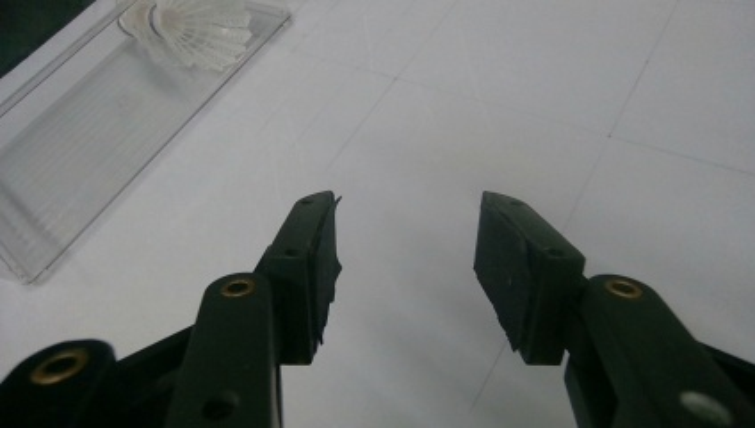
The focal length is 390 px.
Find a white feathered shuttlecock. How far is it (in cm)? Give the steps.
Position in the image: (193, 32)
Edges: (134, 35), (250, 35)
Size in the image = 250 - 134 = 116 px
True size ≈ 8.5 cm
Depth = focal length · true size / size in the image = 390 · 8.5 / 116 = 28.6 cm
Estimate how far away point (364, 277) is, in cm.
17.6
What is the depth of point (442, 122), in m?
0.209
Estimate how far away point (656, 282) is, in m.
0.145
